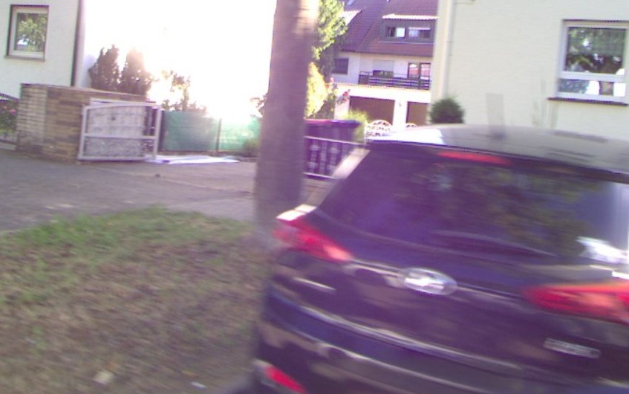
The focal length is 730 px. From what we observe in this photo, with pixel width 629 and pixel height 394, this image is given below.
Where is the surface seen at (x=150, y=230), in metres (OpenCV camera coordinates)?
(-1.50, 0.29, 6.72)

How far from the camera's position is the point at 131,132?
12836mm

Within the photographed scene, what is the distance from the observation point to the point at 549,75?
12752 millimetres

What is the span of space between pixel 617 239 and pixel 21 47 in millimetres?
20092

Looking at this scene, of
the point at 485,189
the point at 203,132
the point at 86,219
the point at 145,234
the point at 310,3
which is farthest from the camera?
the point at 203,132

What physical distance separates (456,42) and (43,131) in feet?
24.7

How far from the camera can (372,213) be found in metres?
2.96

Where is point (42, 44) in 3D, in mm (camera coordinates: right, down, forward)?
(-7452, -3995, 19590)

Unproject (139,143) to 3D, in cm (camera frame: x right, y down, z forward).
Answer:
(-313, -92, 1299)

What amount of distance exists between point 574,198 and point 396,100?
101 feet

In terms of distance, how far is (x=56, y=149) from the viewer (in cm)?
1190

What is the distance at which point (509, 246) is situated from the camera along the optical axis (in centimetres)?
264

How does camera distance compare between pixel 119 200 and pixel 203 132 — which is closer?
pixel 119 200

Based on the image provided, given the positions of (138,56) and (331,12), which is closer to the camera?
(138,56)

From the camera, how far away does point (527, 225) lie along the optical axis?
2695mm

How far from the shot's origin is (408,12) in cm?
6014

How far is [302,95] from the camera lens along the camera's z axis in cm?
589

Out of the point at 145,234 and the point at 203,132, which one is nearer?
the point at 145,234

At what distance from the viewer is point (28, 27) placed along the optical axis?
1986cm

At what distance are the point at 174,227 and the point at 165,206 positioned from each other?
162 cm

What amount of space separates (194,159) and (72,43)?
5.85m

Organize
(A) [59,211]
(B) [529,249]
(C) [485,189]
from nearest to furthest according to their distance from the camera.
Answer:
(B) [529,249]
(C) [485,189]
(A) [59,211]

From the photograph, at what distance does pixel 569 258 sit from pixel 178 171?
10417 millimetres
